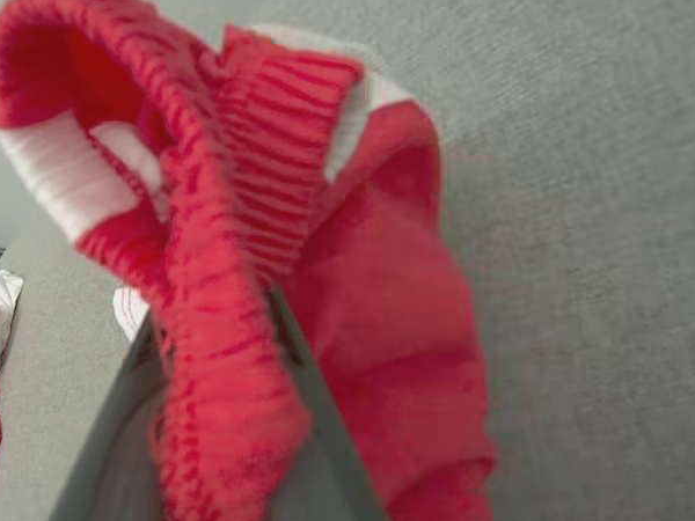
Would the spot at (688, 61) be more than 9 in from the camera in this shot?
Nope
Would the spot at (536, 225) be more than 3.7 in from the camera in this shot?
Yep
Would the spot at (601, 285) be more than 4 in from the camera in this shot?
Yep
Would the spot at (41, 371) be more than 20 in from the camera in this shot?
Nope
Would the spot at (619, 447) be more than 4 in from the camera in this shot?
Yep
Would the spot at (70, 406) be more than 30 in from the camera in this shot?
Nope
